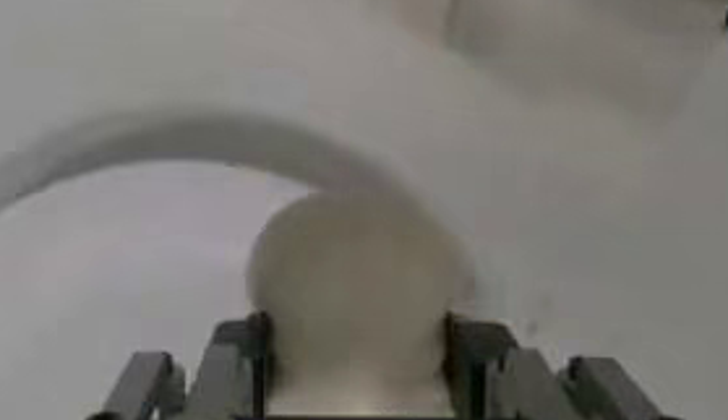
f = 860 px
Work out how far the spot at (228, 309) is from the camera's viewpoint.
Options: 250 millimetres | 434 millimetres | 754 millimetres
434 millimetres
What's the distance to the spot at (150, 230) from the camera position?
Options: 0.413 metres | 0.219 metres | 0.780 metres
0.413 metres
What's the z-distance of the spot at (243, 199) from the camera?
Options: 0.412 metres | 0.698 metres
0.412 metres
